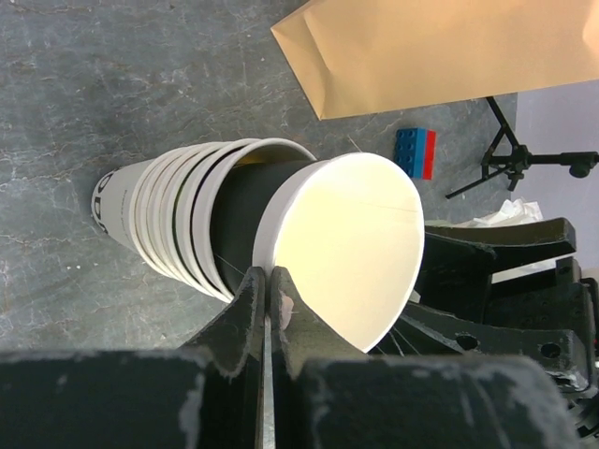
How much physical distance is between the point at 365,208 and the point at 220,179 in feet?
0.23

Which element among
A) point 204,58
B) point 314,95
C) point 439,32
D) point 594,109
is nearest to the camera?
point 439,32

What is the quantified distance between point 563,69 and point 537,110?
1.755 ft

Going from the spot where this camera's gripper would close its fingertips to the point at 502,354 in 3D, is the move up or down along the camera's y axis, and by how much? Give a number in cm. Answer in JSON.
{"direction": "down", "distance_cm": 3.9}

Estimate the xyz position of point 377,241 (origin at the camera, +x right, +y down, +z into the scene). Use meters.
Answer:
(0.037, 0.008, 0.198)

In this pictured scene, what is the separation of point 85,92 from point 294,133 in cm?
21.1

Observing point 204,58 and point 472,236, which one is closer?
point 472,236

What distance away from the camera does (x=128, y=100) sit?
0.34m

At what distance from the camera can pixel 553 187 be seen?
0.72m

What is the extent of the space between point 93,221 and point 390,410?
1.150ft

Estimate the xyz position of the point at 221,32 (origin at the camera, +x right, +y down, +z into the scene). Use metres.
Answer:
(-0.075, -0.184, 0.381)

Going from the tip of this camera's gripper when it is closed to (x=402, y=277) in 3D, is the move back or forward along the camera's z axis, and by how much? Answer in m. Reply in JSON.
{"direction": "forward", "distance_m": 0.045}

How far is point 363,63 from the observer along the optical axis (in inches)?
14.43

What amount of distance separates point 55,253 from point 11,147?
0.09 m

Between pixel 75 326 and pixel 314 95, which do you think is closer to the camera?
pixel 75 326

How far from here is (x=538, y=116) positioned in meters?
0.73

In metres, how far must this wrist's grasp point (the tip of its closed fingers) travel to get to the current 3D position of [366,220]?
0.07

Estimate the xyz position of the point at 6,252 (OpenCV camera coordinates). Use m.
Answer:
(-0.226, 0.021, 0.295)

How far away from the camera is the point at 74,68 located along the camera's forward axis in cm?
31.0

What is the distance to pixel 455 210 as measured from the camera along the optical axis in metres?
0.64

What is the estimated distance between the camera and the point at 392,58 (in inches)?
13.58

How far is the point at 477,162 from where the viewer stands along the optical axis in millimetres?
666

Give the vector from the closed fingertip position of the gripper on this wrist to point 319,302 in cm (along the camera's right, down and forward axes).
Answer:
(2.1, 1.9, 5.1)

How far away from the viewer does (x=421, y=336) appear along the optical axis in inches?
8.12

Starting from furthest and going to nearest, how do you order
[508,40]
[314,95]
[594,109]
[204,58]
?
[594,109] → [314,95] → [204,58] → [508,40]

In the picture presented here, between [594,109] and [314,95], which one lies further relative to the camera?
[594,109]

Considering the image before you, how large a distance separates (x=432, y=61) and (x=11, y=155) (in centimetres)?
33.2
